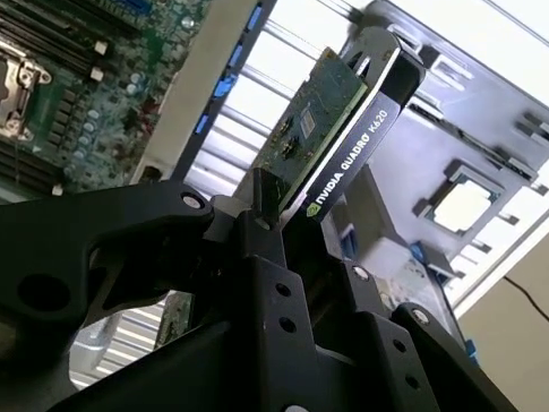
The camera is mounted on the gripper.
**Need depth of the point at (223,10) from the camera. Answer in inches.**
7.8 in

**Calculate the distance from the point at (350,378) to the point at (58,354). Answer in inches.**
2.0 in

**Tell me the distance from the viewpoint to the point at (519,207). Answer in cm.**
44.3 cm

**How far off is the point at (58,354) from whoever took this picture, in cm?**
6.6 cm

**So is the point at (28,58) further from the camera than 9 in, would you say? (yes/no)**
yes

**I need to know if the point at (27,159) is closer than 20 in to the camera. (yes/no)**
yes

